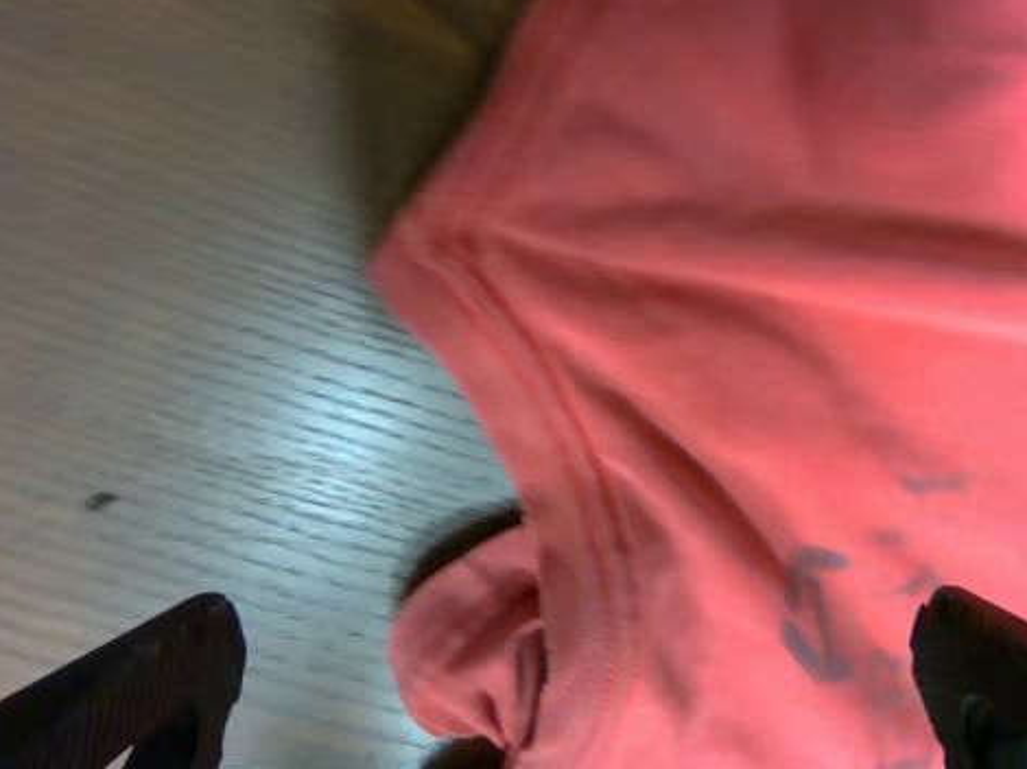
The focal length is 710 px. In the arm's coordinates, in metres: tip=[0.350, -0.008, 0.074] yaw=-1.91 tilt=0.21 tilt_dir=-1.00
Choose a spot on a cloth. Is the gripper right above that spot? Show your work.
Cloth: at (824, 263)
Going straight down, the gripper lands at: (530, 414)
Offset right in the image: about 0.071 m
Offset up in the image: about 0.038 m
Image right, in the arm's axes = (cos(yaw), sin(yaw)) = (cos(-1.91), sin(-1.91)) = (-0.333, -0.943)
Image up, in the arm's axes = (-sin(yaw), cos(yaw)) = (0.943, -0.333)
Move = offset right * image right + offset up * image up = 0.071 * (-0.333, -0.943) + 0.038 * (0.943, -0.333) = (0.012, -0.080) m
Target = tip + move = (0.350, -0.008) + (0.012, -0.080) = (0.362, -0.088) m
Length of the move = sqrt(0.012^2 + (-0.080)^2) = 0.081 m
Lined up (within 0.02 m)? 0.081 >= 0.02, so no
